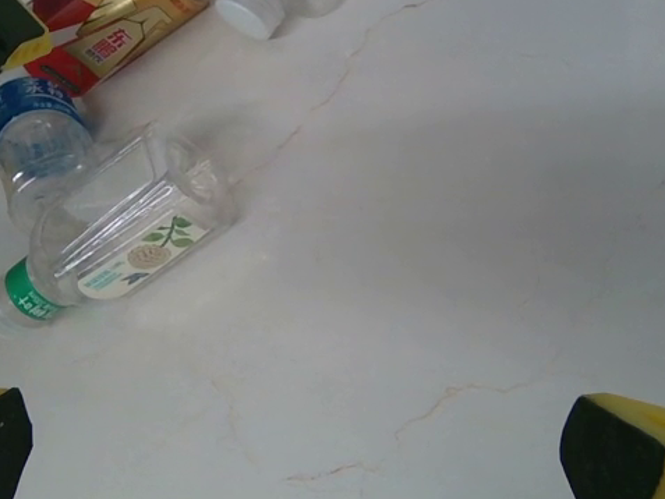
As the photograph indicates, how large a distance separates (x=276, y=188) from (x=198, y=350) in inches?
3.85

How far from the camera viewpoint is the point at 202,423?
275 mm

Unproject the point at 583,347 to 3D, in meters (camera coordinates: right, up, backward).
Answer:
(0.094, -0.037, -0.216)

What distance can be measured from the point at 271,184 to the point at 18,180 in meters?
0.170

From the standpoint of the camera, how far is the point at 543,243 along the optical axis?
0.235 m

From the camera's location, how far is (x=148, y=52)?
0.402m

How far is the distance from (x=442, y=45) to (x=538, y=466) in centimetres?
20.4

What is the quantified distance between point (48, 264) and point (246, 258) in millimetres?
110

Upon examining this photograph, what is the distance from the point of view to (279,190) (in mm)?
303

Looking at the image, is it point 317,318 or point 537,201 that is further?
point 317,318

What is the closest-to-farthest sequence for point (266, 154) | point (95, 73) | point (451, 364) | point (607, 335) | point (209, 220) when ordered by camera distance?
point (607, 335), point (451, 364), point (209, 220), point (266, 154), point (95, 73)

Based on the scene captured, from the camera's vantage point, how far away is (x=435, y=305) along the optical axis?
24.5 cm

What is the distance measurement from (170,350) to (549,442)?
0.191 m

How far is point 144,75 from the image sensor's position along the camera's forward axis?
0.395m

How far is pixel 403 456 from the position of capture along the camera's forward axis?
0.753ft

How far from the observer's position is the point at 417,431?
231 mm

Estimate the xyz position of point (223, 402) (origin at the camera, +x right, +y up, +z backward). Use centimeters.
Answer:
(-5.5, -7.6, -27.4)

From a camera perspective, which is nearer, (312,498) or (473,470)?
(473,470)

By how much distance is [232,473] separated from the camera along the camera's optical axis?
0.259 m

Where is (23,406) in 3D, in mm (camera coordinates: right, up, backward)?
(-54, -28, -93)

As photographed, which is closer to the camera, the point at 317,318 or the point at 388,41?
the point at 317,318

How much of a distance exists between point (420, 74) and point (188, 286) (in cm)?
17.2

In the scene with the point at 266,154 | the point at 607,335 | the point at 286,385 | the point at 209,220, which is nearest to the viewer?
the point at 607,335
